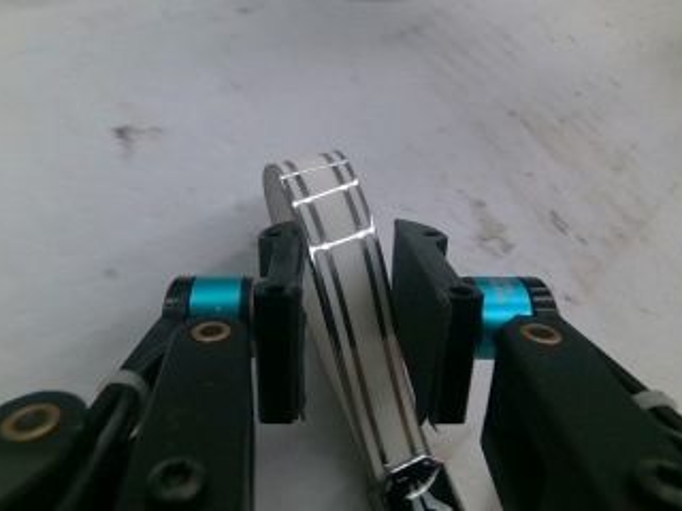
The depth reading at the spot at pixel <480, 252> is 15.1 cm.
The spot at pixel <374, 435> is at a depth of 9.2 cm.
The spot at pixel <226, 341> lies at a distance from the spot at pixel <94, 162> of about 8.2 cm.
